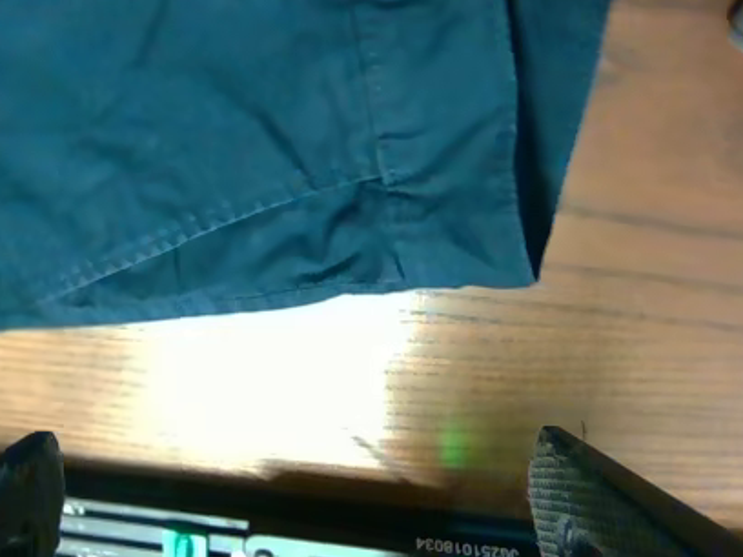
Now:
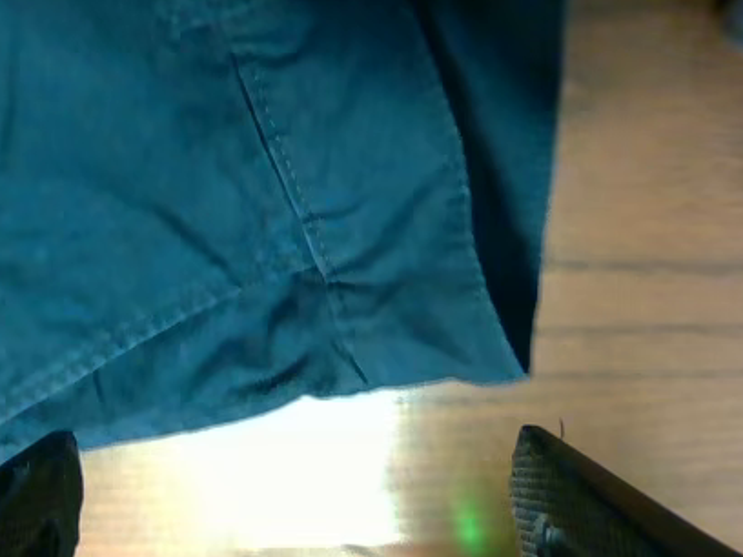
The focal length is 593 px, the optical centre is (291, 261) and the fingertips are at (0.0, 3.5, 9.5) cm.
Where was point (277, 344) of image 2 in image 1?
[335, 241]
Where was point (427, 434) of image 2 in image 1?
[436, 343]
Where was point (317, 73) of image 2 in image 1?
[417, 18]
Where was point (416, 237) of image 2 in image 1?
[467, 160]
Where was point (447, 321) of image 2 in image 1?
[480, 230]
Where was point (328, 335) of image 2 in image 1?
[381, 236]
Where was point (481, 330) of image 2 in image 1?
[507, 240]
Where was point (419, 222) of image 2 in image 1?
[472, 149]
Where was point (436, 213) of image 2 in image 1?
[486, 143]
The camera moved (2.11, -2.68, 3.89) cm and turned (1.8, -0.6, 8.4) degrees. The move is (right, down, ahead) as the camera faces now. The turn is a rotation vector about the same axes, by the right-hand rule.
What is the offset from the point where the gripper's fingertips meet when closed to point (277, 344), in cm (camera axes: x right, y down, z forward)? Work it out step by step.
In image 1: (335, 241)
Lens distortion: small
With the camera's turn undone = (335, 241) rotated by (-1.8, 0.6, -8.4) degrees = (339, 253)
Shift in y = 253 − 344 = -91 px
Pixels from centre = 253 − 261 = -8 px
Depth = (focal length × move down − pixels from centre × move ahead) / shift = (593 × (-2.68) − (-8) × 3.89) / (-91) = (-1589.24 − (-31.12)) / (-91) = -1558.12 / (-91) = 17.1 cm
Right of the camera = (x − centre x) × depth / focal length = (277 − 291) × 17.1 / 593 = -0.4 cm
Down from the camera = (y − centre y) × depth / focal length = (344 − 261) × 17.1 / 593 = 2.4 cm
Offset = (right, down, depth) − fingertips = (-0.4, 2.4, 17.1) − (0.0, 3.5, 9.5) = (-0.4, -1.1, 7.6) cm
Would the fingertips close on that exact spot? no
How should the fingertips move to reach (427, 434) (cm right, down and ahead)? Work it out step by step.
In image 1: (436, 343)
Lens distortion: small
With the camera's turn undone = (436, 343) rotated by (-1.8, 0.6, -8.4) degrees = (455, 340)
Shift in y = 340 − 434 = -94 px
Pixels from centre = 340 − 261 = 79 px
Depth = (focal length × move down − pixels from centre × move ahead) / shift = (593 × (-2.68) − 79 × 3.89) / (-94) = (-1589.24 − 307.31) / (-94) = -1896.55 / (-94) = 20.2 cm
Right of the camera = (x − centre x) × depth / focal length = (427 − 291) × 20.2 / 593 = 4.6 cm
Down from the camera = (y − centre y) × depth / focal length = (434 − 261) × 20.2 / 593 = 5.9 cm
Offset = (right, down, depth) − fingertips = (4.6, 5.9, 20.2) − (0.0, 3.5, 9.5) = (4.6, 2.4, 10.7) cm
Would the fingertips close on that exact spot? no
